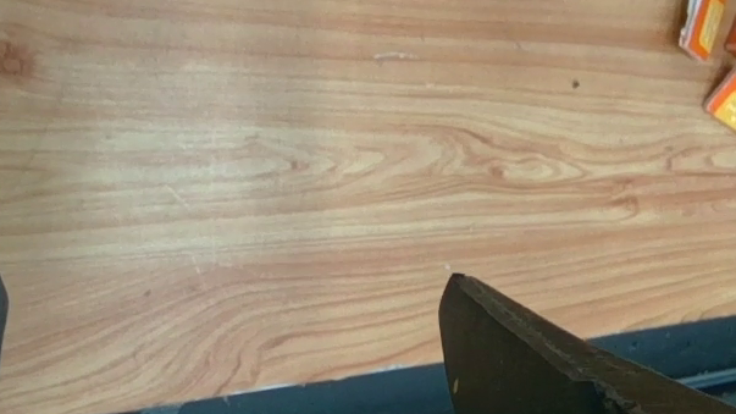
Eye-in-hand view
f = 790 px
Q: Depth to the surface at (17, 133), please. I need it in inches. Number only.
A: 8.8
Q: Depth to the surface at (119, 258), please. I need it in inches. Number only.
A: 9.7
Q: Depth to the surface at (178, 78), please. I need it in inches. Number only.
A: 9.7
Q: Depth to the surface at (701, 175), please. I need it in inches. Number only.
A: 15.0
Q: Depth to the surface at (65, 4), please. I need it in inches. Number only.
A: 8.8
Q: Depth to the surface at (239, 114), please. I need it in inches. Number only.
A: 10.2
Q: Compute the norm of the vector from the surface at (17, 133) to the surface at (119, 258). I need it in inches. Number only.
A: 2.0
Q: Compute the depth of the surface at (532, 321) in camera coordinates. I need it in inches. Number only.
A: 4.7
